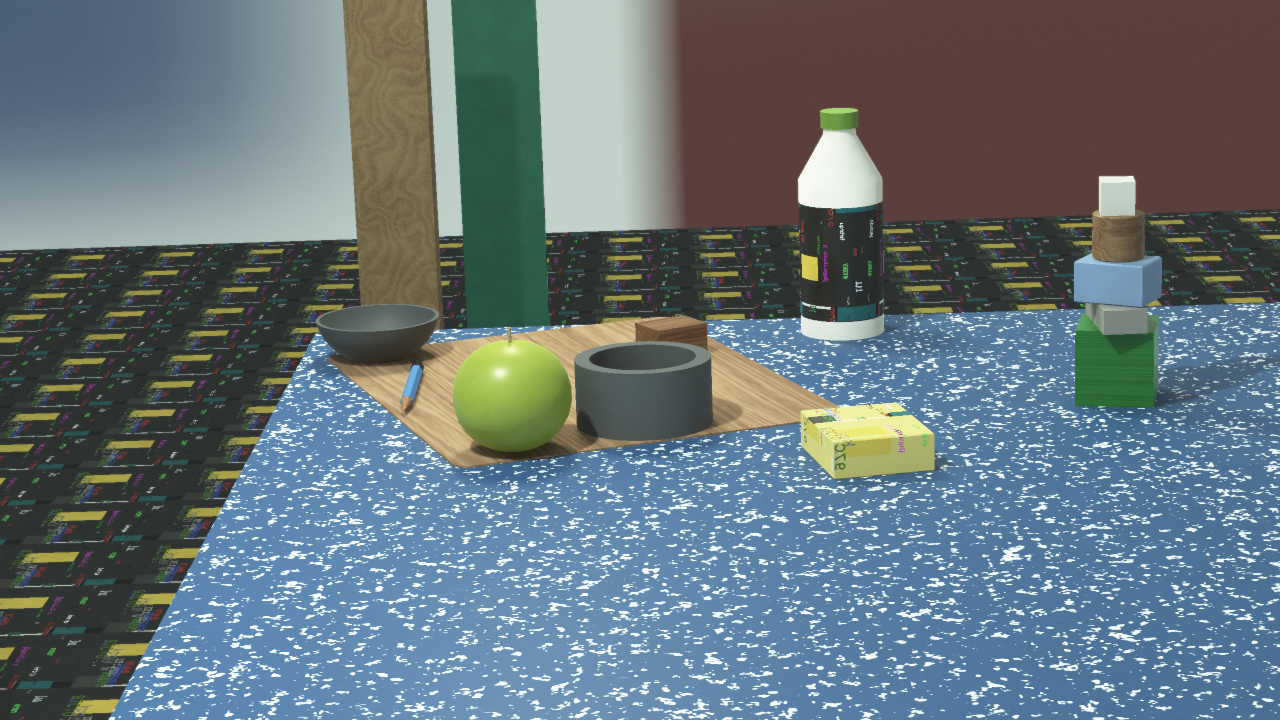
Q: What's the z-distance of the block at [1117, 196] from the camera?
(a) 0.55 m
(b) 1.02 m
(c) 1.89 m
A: c
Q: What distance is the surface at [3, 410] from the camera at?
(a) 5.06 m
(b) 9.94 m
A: a
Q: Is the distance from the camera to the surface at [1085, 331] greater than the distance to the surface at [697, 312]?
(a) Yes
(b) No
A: b
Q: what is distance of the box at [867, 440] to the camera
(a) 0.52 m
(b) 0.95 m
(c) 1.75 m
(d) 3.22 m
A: c
